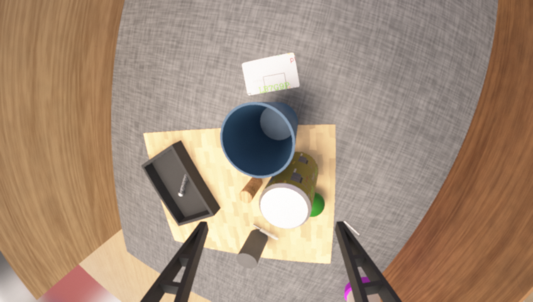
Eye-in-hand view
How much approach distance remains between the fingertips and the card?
26.9 centimeters.
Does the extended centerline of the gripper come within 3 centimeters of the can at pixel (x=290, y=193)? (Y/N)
N.
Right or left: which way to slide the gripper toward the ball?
Right.
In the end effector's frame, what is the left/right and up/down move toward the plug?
0.7 centimeters to the left and 23.6 centimeters down.
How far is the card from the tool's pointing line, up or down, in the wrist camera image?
5.7 centimeters up.
